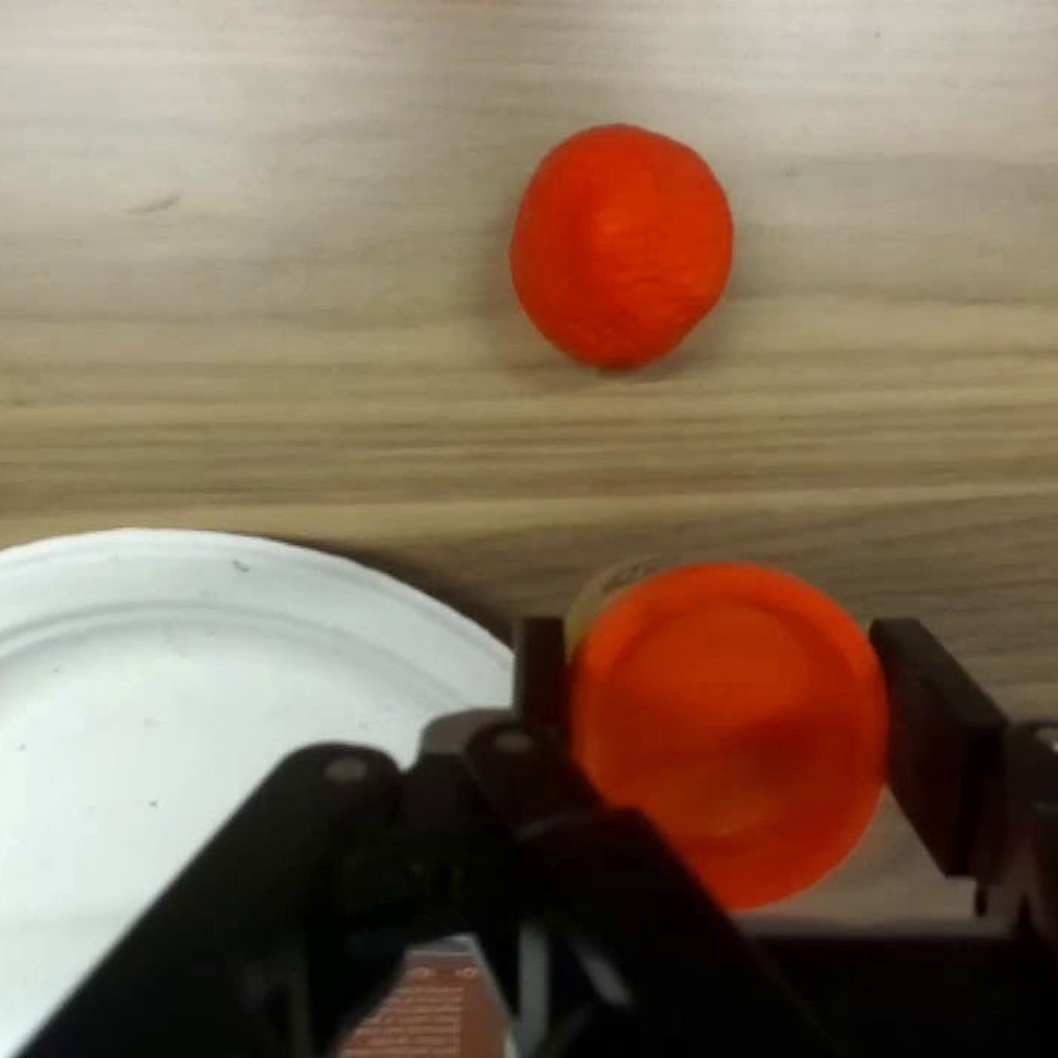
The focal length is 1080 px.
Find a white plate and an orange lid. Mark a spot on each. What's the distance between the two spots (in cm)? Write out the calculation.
White plate: at (40, 725), depth ≈ 25.4 cm
Orange lid: at (726, 666), depth ≈ 16.2 cm
Gap in the image plane ≈ 14.6 cm
Depth gap = 25.4 - 16.2 = 9.2 cm
Distance = √(gap in the image plane² + depth gap²) = √(14.6² + 9.2²) = 17.3 cm
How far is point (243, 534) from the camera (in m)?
0.247
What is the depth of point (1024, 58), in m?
0.225
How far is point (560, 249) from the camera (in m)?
0.192
